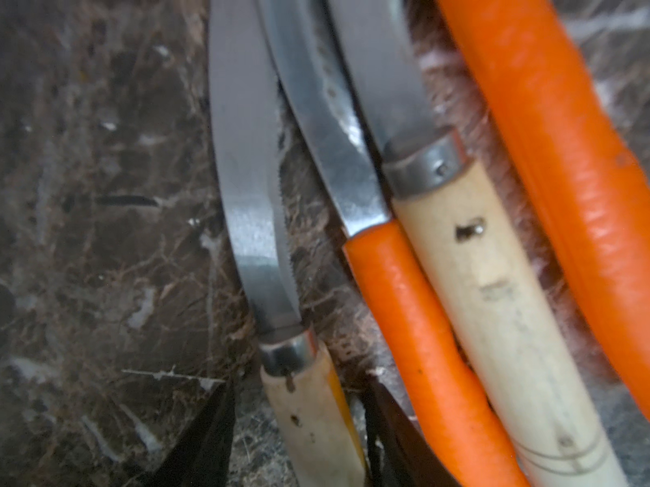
Camera-to-spot at 507,427 range, in millimeters? Number only.
79

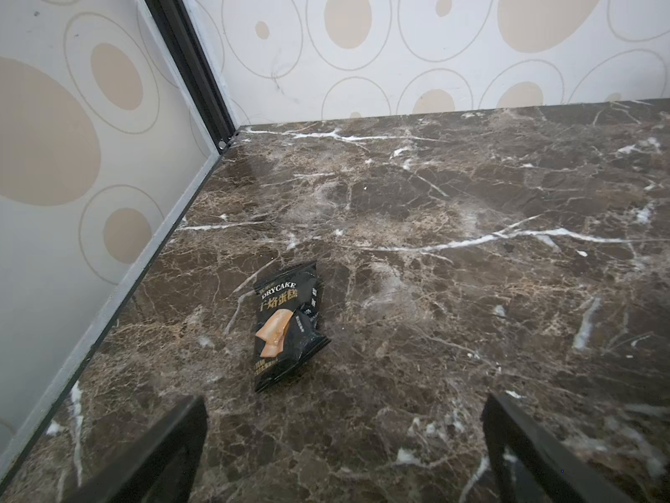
Camera-to-spot at 652,221 range, in millimeters? Number only.
210

